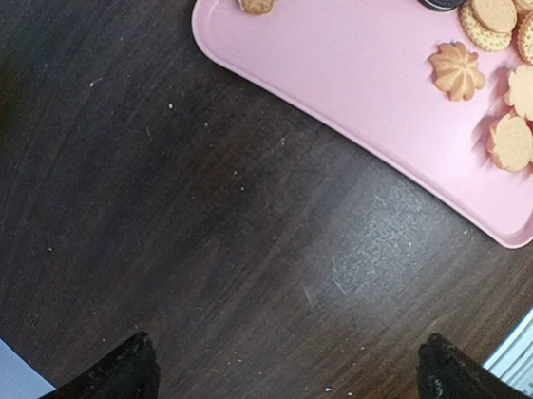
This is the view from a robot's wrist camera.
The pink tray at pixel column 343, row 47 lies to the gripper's right.
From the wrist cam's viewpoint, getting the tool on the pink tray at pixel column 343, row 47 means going up.
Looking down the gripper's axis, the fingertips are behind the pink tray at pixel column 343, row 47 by 14.7 cm.
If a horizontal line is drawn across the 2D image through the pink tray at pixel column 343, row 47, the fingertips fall below it.
